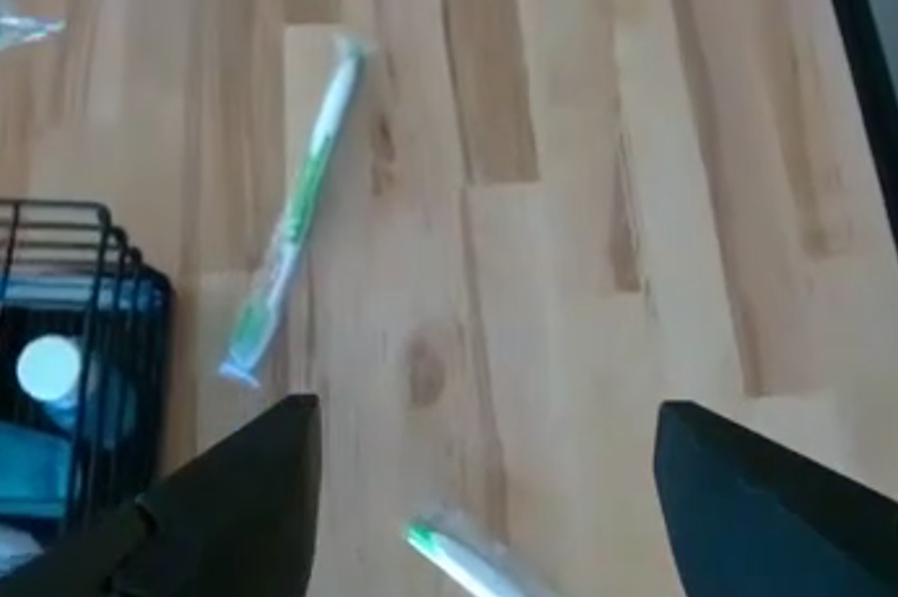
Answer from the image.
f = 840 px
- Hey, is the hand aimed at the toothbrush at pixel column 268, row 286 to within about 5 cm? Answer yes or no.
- no
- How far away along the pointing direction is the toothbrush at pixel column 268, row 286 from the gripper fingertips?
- approx. 29.3 cm
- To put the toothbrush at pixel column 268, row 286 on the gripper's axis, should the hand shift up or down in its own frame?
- down
